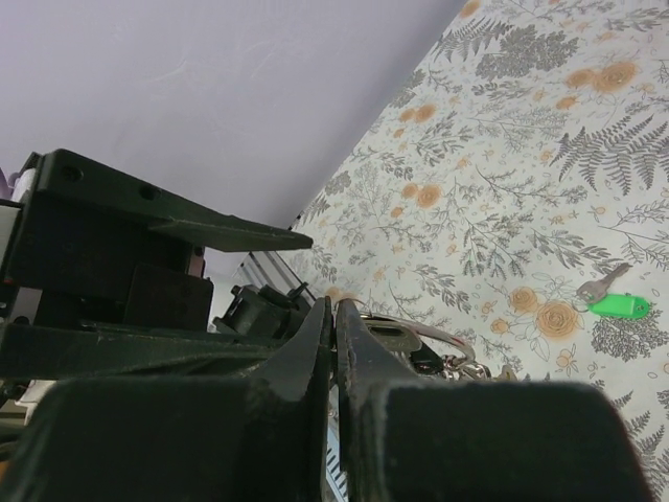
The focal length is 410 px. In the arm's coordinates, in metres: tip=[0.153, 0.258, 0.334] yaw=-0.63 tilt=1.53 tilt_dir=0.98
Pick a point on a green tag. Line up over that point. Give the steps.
Green tag: pixel (617, 305)
Going straight down, the gripper lands at: (585, 449)
Error right in the picture ≈ 0.068 m
Error up in the picture ≈ 0.112 m
Picture right, in the arm's axes = (cos(yaw), sin(yaw)) = (cos(-0.63), sin(-0.63)) = (0.808, -0.589)
Picture up, in the arm's axes = (-sin(yaw), cos(yaw)) = (0.589, 0.808)
Move = error right × picture right + error up × picture up = 0.068 × (0.808, -0.589) + 0.112 × (0.589, 0.808) = (0.121, 0.050) m
New position = tip + move = (0.153, 0.258) + (0.121, 0.050) = (0.274, 0.308) m
Distance to move = √(0.121² + 0.050²) = 0.131 m
Lined up to begin with (within 0.02 m)? 0.131 ≥ 0.02, so no
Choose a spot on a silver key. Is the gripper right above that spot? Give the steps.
Silver key: pixel (593, 292)
Going straight down, the gripper lands at: (585, 449)
Error right in the picture ≈ 0.053 m
Error up in the picture ≈ 0.134 m
Picture right, in the arm's axes = (cos(yaw), sin(yaw)) = (cos(-0.63), sin(-0.63)) = (0.808, -0.589)
Picture up, in the arm's axes = (-sin(yaw), cos(yaw)) = (0.589, 0.808)
Move = error right × picture right + error up × picture up = 0.053 × (0.808, -0.589) + 0.134 × (0.589, 0.808) = (0.122, 0.077) m
New position = tip + move = (0.153, 0.258) + (0.122, 0.077) = (0.275, 0.335) m
Distance to move = √(0.122² + 0.077²) = 0.144 m
Lined up (within 0.02 m)? 0.144 ≥ 0.02, so no
